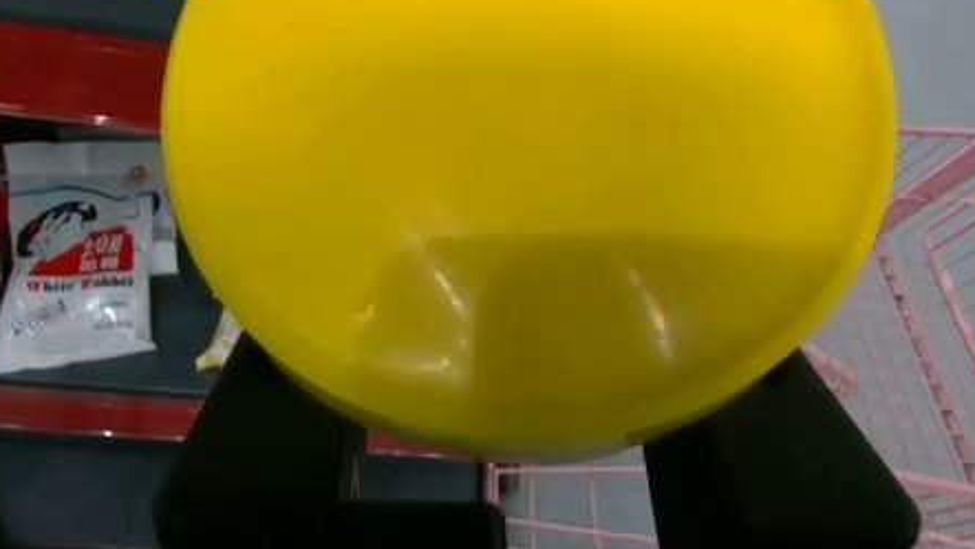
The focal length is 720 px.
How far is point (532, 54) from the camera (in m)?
0.076
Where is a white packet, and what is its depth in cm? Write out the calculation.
Position in the image: (73, 314)
Opposite edges: (69, 361), (76, 176)
Size in pixels = sqrt((76 - 69)^2 + (361 - 176)^2) = 185 px
True size: about 17.5 cm
Depth = focal length * true size / size in pixels = 720 * 17.5 / 185 = 68.1 cm
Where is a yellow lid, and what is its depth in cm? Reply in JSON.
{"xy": [481, 80], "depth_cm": 7.5}
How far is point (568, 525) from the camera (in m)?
1.062
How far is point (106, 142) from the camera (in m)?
0.719
